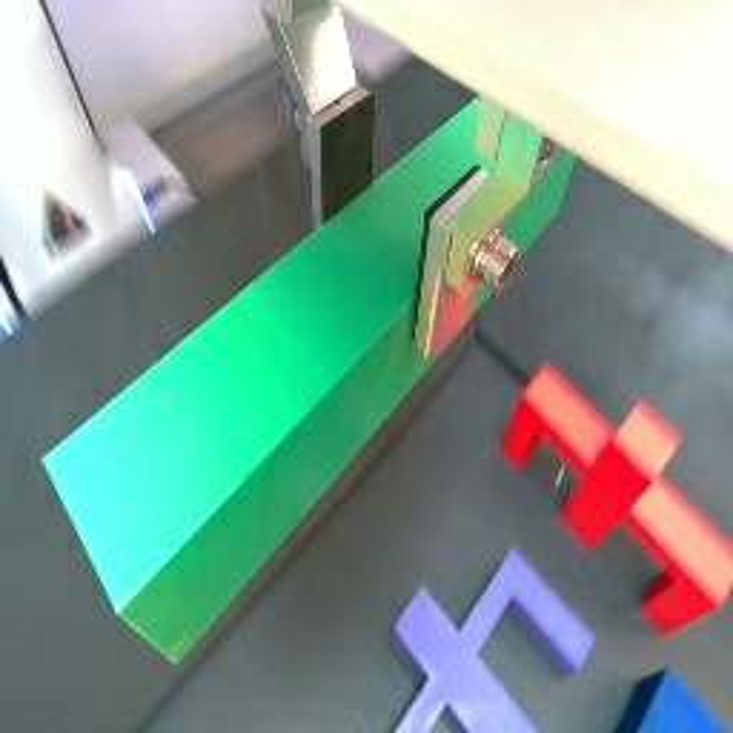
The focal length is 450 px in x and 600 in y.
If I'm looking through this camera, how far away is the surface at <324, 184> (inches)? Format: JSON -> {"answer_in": 6.3}
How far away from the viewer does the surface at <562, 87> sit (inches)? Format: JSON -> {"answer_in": 2.4}
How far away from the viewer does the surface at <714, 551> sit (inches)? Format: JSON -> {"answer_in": 11.3}
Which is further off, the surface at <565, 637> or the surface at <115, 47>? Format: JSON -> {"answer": "surface at <115, 47>"}
